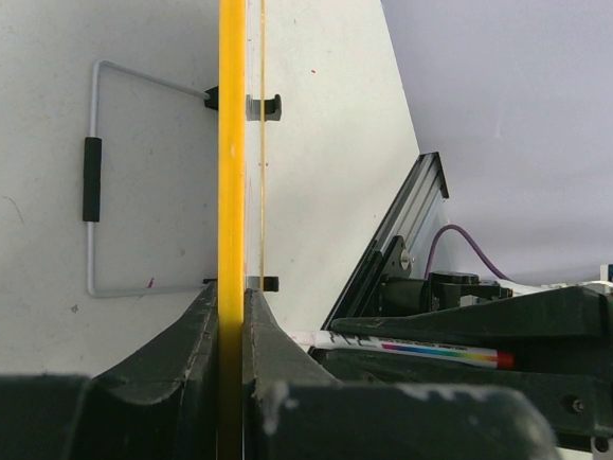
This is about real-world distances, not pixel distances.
distance between the spot at pixel x=597, y=104 and the spot at pixel x=511, y=311 ... 553 millimeters
range to the spot at pixel x=528, y=47 ... 648 millimeters
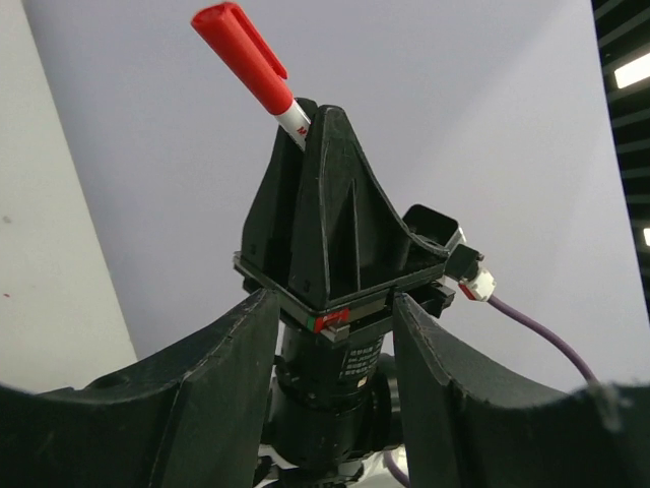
distance between the spot at pixel x=248, y=201 and the spot at pixel x=64, y=354 ... 350 millimeters
range to the spot at pixel x=603, y=367 ... 809 millimeters
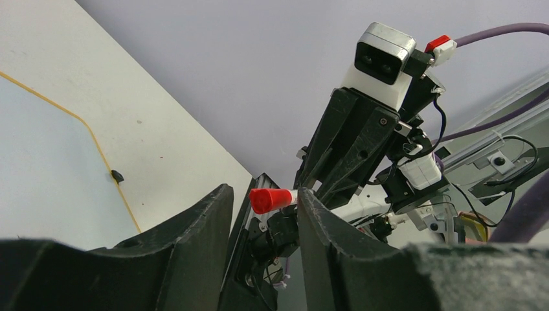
distance between the spot at pixel x=237, y=289 and the spot at pixel x=279, y=74 ... 541 millimeters
range to the spot at pixel x=59, y=38 ... 585 millimeters
